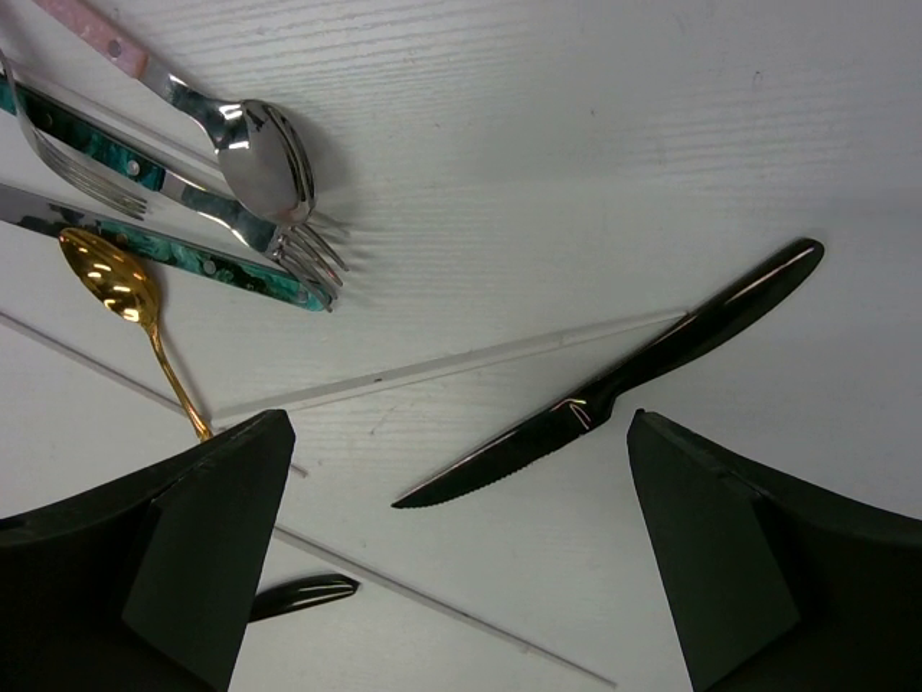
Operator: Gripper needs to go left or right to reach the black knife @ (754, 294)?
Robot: Confirmed: right.
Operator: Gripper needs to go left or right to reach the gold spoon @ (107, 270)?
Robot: Confirmed: left.
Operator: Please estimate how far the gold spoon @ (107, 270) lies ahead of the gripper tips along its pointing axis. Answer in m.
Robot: Still 0.114 metres.
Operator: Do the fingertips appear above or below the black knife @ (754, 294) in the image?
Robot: In the image, the fingertips are below the black knife @ (754, 294).
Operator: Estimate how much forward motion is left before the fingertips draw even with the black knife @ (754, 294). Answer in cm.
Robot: It's 7.3 centimetres.
